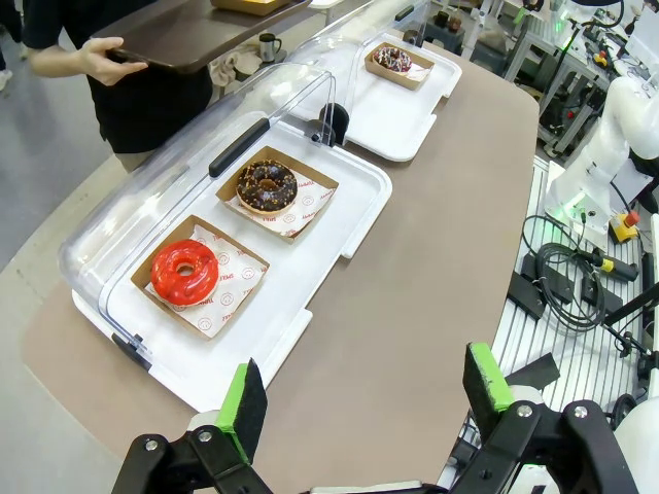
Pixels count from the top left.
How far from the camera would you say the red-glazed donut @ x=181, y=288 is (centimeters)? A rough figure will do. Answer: 44 cm
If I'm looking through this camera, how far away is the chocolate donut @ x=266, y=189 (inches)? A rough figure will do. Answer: 21 in
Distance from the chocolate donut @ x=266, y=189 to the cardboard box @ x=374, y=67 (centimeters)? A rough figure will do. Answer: 44 cm
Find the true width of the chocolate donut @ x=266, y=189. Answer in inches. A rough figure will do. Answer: 4 in
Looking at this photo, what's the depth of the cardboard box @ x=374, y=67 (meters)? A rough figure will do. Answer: 0.77 m
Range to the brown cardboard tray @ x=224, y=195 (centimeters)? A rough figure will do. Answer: 54 cm
